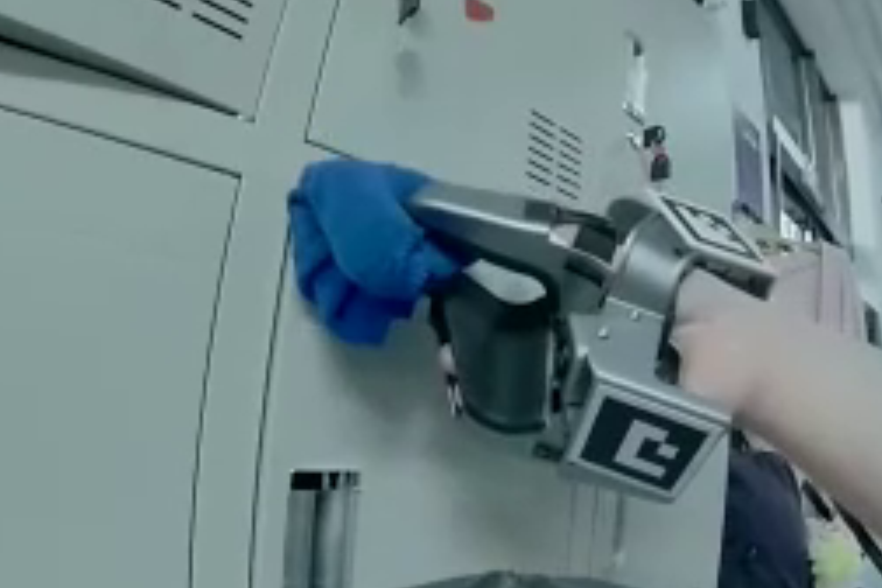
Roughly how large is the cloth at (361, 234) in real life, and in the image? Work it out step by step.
Real size ≈ 8.7 cm
Edges: (328, 159), (400, 318)
Size in the image = √((400 - 328)² + (318 - 159)²) = 175 px
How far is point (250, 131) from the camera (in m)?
0.255
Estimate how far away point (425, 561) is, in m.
0.320
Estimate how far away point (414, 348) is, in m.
0.326
